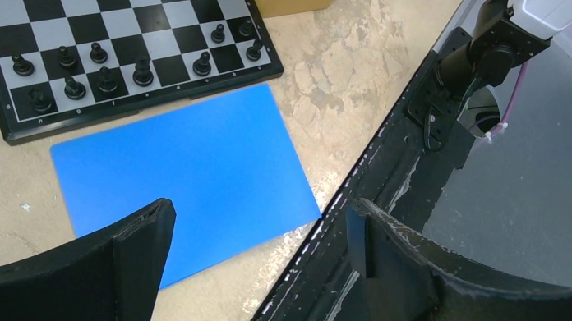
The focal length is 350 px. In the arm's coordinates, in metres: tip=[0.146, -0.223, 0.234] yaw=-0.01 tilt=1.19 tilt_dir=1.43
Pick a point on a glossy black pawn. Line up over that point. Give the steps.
Glossy black pawn: at (22, 65)
Spot straight below the gripper: (204, 242)
Offset right in the picture: about -0.174 m
Offset up in the picture: about 0.145 m
Picture right, in the arm's axes = (cos(yaw), sin(yaw)) = (cos(-0.01), sin(-0.01)) = (1.000, -0.010)
Picture up, in the arm's axes = (-sin(yaw), cos(yaw)) = (0.010, 1.000)
Move = offset right * picture right + offset up * picture up = -0.174 * (1.000, -0.010) + 0.145 * (0.010, 1.000) = (-0.173, 0.147) m
New position = tip + move = (0.146, -0.223) + (-0.173, 0.147) = (-0.027, -0.076) m
Distance to move = sqrt((-0.173)^2 + 0.147^2) = 0.227 m
Lined up before moving (within 0.02 m)? 0.227 >= 0.02, so no
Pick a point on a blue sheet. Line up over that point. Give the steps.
Blue sheet: at (206, 156)
Spot straight below the gripper: (204, 242)
Offset right in the picture: about -0.005 m
Offset up in the picture: about 0.085 m
Picture right, in the arm's axes = (cos(yaw), sin(yaw)) = (cos(-0.01), sin(-0.01)) = (1.000, -0.010)
Picture up, in the arm's axes = (-sin(yaw), cos(yaw)) = (0.010, 1.000)
Move = offset right * picture right + offset up * picture up = -0.005 * (1.000, -0.010) + 0.085 * (0.010, 1.000) = (-0.004, 0.085) m
New position = tip + move = (0.146, -0.223) + (-0.004, 0.085) = (0.142, -0.138) m
Distance to move = sqrt((-0.004)^2 + 0.085^2) = 0.085 m
Lined up before moving (within 0.02 m)? 0.085 >= 0.02, so no
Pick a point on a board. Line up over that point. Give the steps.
Board: at (140, 0)
Spot straight below the gripper: (204, 242)
Offset right in the picture: about -0.088 m
Offset up in the picture: about 0.247 m
Picture right, in the arm's axes = (cos(yaw), sin(yaw)) = (cos(-0.01), sin(-0.01)) = (1.000, -0.010)
Picture up, in the arm's axes = (-sin(yaw), cos(yaw)) = (0.010, 1.000)
Move = offset right * picture right + offset up * picture up = -0.088 * (1.000, -0.010) + 0.247 * (0.010, 1.000) = (-0.086, 0.248) m
New position = tip + move = (0.146, -0.223) + (-0.086, 0.248) = (0.060, 0.025) m
Distance to move = sqrt((-0.086)^2 + 0.248^2) = 0.262 m
Lined up before moving (within 0.02 m)? 0.262 >= 0.02, so no
